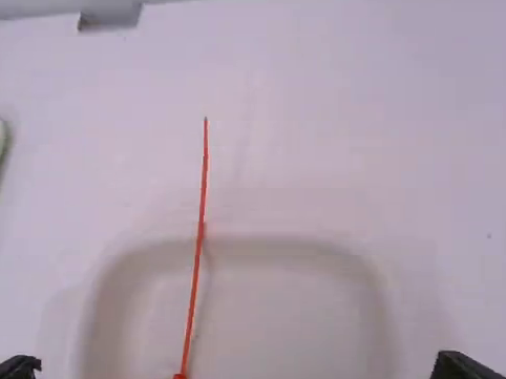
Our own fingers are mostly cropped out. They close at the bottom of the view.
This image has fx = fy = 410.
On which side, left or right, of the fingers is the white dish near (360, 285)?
Right, I think.

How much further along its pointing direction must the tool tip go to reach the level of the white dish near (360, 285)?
That'd be 14.9 centimeters.

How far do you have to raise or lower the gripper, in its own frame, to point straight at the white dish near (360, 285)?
Move the gripper 7.5 centimeters down.

